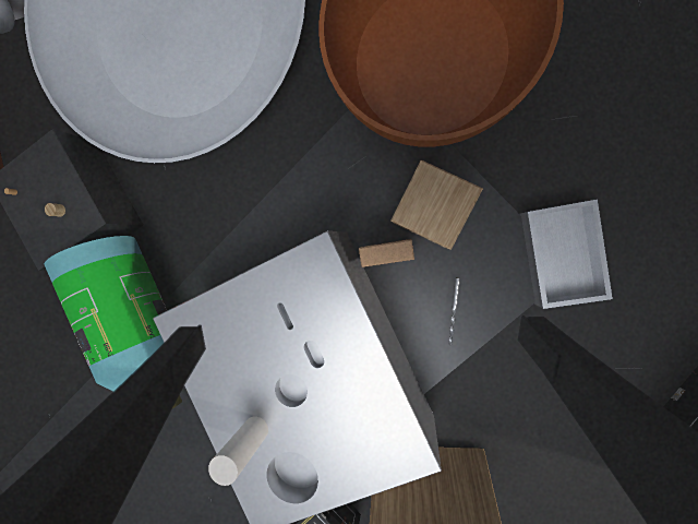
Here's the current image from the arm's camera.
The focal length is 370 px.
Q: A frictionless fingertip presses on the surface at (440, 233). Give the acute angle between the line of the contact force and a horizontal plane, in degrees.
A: 90°
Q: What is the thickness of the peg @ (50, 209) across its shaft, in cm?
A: 1.0cm
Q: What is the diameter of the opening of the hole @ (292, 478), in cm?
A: 3.4cm
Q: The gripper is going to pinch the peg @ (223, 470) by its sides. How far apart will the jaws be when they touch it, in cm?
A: 1.6cm
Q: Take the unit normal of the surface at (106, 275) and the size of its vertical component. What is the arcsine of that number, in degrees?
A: 45°
